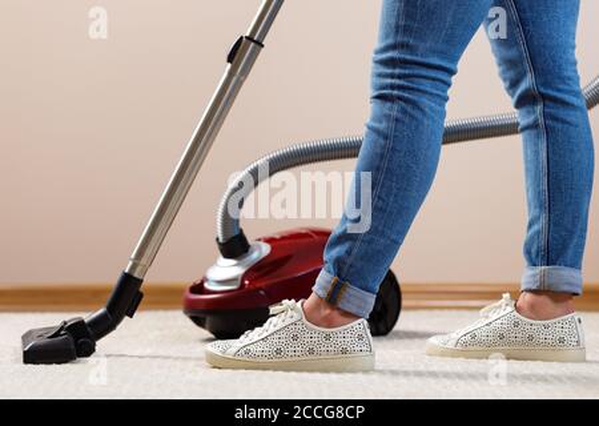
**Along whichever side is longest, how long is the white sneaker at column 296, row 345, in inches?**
Probably 9.8in.

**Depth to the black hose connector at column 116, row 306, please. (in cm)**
Roughly 251.5cm from the viewpoint.

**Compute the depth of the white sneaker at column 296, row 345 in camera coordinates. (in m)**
The depth is 2.325m.

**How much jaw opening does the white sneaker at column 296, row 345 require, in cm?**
Roughly 10.5cm.

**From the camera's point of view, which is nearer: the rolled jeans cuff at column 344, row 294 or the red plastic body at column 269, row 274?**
The rolled jeans cuff, I think.

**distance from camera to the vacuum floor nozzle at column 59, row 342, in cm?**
I'd estimate 244.8cm.

